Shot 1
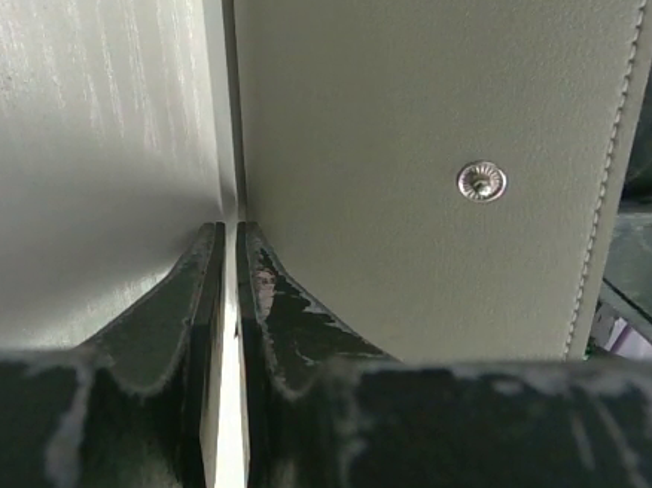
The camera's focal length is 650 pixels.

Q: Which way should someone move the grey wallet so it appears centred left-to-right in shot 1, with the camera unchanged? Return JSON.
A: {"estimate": "left"}
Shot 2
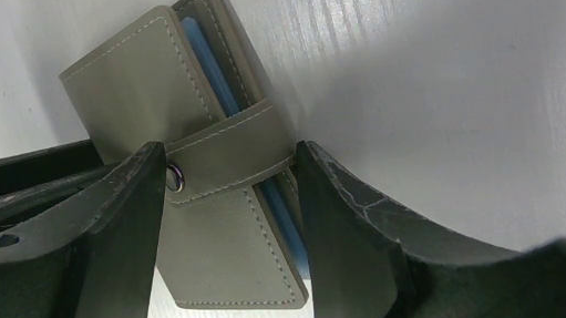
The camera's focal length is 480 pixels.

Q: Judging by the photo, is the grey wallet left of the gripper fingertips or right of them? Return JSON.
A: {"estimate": "left"}
